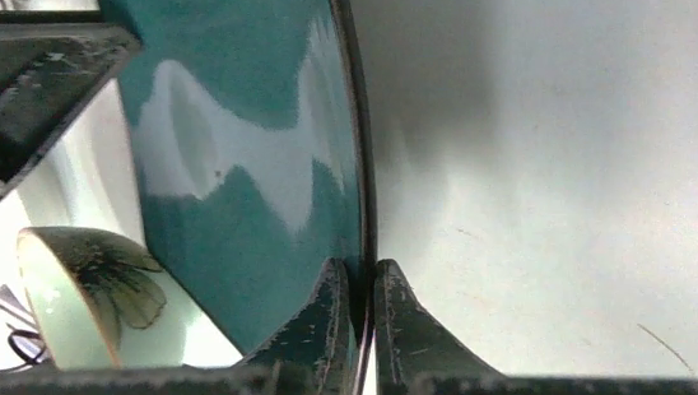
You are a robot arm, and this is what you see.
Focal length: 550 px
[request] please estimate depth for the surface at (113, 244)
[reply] 272 mm
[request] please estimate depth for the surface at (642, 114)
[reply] 116 mm
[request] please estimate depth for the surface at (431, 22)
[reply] 147 mm
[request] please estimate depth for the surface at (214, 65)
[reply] 203 mm
